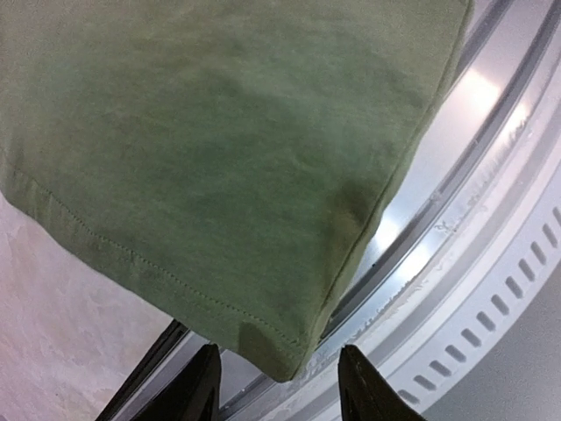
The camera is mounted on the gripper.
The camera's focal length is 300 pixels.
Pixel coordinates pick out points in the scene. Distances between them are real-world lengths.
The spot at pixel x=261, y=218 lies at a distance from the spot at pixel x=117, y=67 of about 10 centimetres.
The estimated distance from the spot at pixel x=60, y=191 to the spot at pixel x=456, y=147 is 19 centimetres.
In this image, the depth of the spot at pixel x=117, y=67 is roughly 12 centimetres.
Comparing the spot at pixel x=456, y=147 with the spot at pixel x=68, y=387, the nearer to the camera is the spot at pixel x=456, y=147.
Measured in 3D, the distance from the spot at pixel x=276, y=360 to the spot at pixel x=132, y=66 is 14 centimetres.
